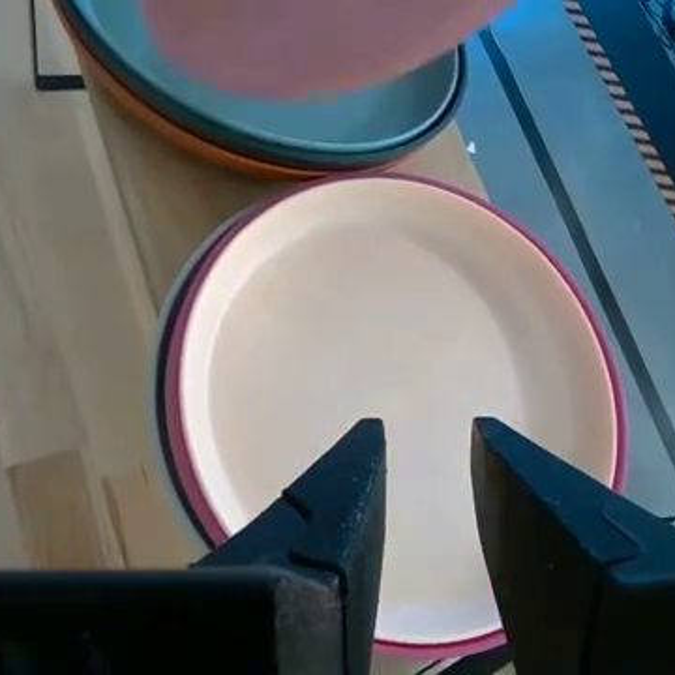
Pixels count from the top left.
Along the approach axis only, how far from the fingertips to the cream plate @ (396, 377) in mm? Roughly is fine. Answer in JSON. Answer: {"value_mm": 143}
Please report the left/right offset of the cream plate @ (396, 377) from the gripper. (Unit: mm) Roughly is fine. Answer in JSON. Positive means right. Answer: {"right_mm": -4}
